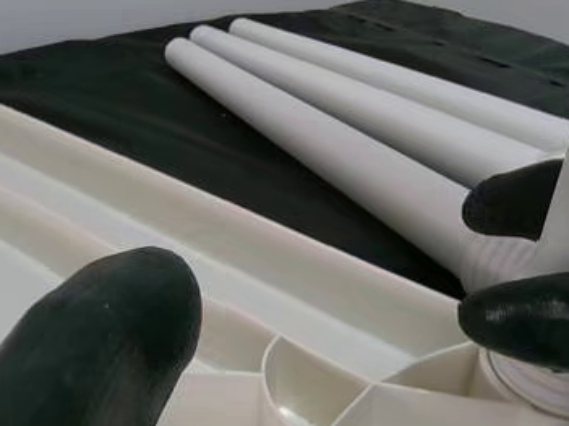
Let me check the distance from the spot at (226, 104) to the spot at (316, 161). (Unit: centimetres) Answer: ~9.9 cm.
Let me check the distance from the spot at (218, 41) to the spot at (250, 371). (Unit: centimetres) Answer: ~31.9 cm.
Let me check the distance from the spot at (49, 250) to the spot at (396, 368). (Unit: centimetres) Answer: ~14.8 cm.
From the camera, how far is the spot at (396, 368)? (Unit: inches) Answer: ~8.6 in.
